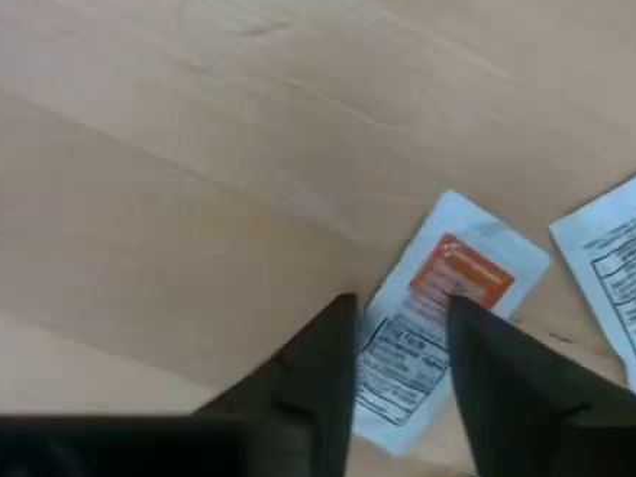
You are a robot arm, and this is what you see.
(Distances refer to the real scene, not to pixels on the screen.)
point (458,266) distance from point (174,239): 6.0 centimeters
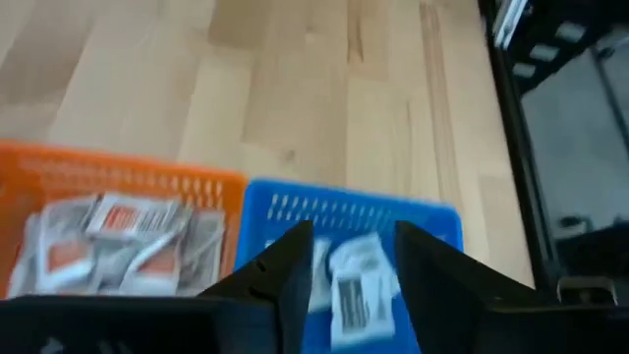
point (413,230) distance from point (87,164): 19.0 centimeters
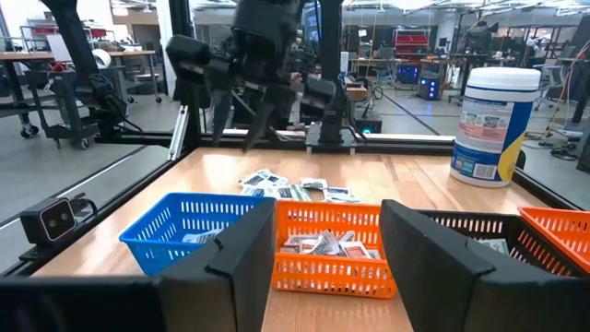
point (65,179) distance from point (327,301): 277.1 centimeters
